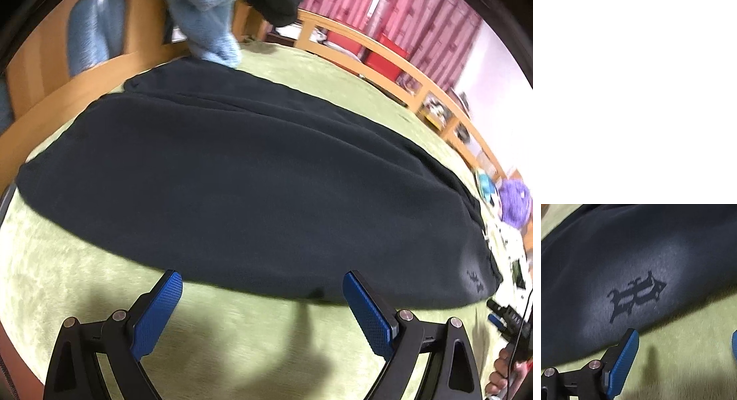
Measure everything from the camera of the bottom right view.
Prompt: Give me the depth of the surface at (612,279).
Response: 204mm.

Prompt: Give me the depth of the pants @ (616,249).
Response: 216mm.

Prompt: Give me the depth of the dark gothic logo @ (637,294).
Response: 172mm.

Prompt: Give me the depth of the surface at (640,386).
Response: 139mm.

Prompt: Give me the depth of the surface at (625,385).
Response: 146mm.

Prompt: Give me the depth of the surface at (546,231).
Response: 527mm.

